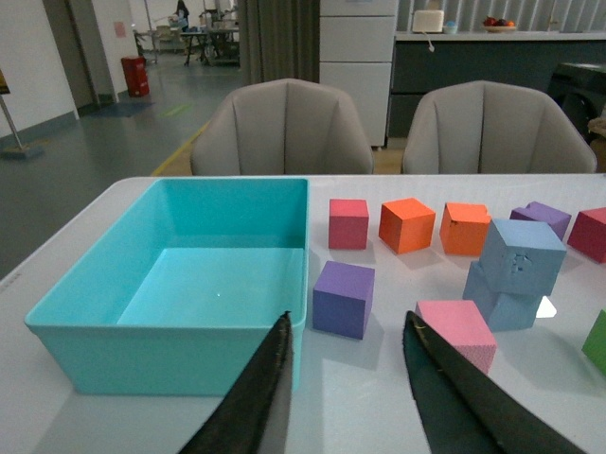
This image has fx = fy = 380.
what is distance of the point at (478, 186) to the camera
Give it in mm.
815 mm
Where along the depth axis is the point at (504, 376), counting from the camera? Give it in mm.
388 mm
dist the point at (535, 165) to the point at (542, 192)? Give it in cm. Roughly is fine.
29 cm
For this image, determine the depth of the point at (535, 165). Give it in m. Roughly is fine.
1.03 m
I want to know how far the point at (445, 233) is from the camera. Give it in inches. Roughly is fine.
23 in
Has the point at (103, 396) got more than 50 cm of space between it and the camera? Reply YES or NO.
NO
